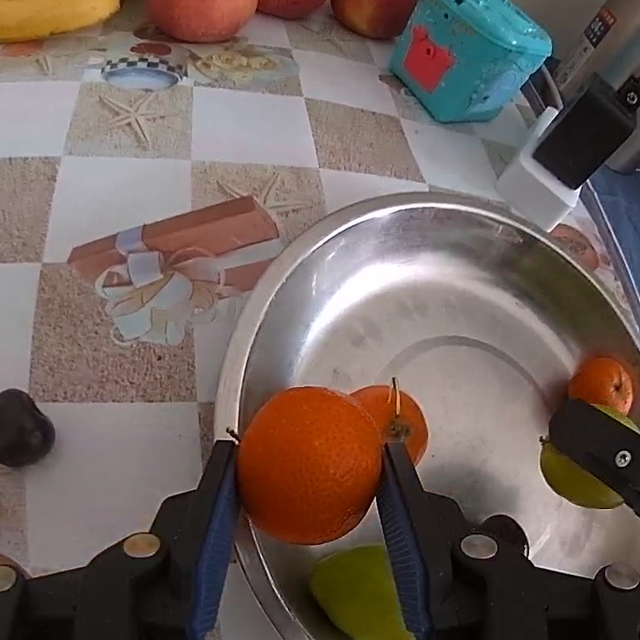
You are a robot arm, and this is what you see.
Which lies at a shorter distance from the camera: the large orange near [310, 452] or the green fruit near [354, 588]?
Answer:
the large orange
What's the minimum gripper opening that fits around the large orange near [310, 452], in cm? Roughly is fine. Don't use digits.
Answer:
three centimetres
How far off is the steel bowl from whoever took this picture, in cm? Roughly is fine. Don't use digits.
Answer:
twenty-four centimetres
